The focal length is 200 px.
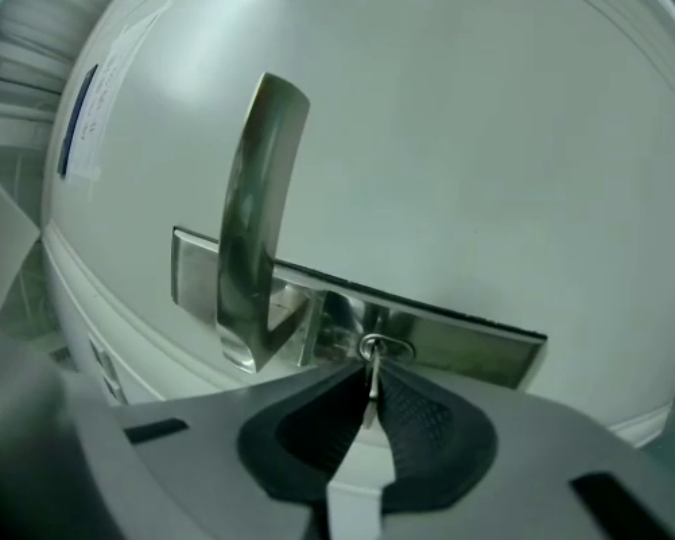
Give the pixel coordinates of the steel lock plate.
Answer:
[466,331]

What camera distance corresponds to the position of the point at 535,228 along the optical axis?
0.097 metres

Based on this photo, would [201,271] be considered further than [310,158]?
Yes

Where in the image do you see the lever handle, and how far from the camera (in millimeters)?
(253, 224), 80 millimeters

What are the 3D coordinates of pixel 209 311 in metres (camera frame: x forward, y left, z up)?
(0.163, 0.110, -0.035)

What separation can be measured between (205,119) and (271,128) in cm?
13.7

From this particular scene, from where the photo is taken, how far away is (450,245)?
115 millimetres

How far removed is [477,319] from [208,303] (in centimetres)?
21.0

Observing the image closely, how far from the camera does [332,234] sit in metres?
0.132

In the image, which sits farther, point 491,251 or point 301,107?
point 491,251

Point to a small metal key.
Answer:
[375,385]

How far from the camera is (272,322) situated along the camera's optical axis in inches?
4.34

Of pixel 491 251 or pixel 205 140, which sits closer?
pixel 491 251

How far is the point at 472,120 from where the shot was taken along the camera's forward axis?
0.309ft

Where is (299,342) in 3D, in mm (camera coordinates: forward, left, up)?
(142, 28, -52)

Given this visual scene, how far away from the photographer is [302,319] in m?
0.133

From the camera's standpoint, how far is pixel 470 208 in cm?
10.7

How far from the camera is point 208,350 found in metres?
0.188

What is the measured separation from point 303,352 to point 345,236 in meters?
0.088

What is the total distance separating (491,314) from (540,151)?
0.403 feet
